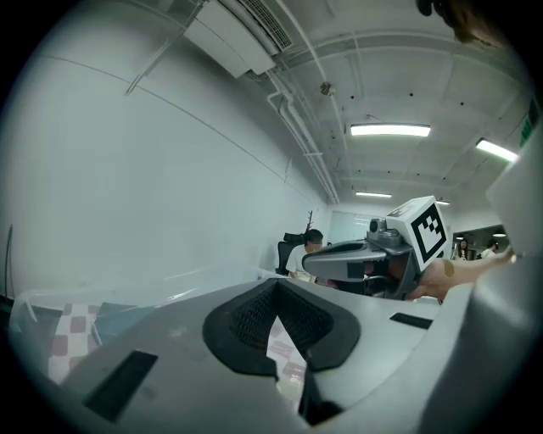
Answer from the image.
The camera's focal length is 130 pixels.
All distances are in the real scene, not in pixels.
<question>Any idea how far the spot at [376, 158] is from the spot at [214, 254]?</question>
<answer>Roughly 4.65 m.</answer>
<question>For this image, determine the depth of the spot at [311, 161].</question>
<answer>Roughly 2.61 m.</answer>
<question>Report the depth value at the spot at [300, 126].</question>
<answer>Roughly 1.69 m.</answer>
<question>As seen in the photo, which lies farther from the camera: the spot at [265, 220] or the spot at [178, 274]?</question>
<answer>The spot at [265, 220].</answer>
